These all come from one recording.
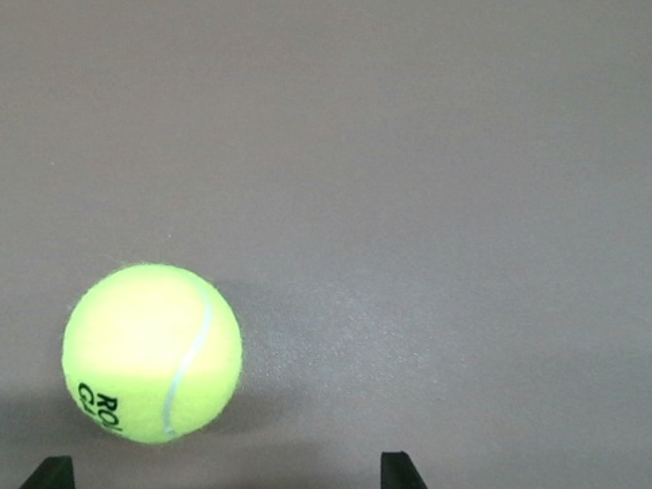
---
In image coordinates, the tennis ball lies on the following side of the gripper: left.
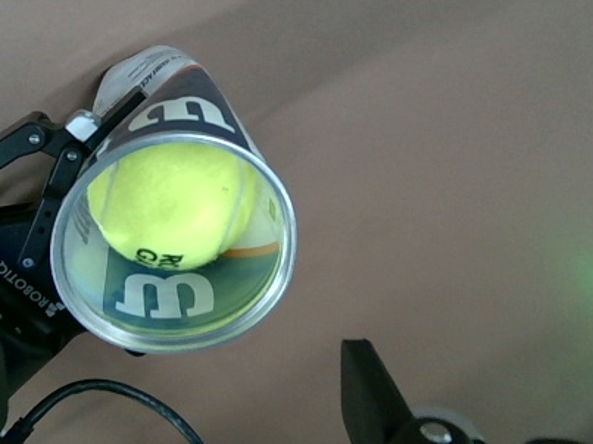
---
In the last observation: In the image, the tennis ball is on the left.
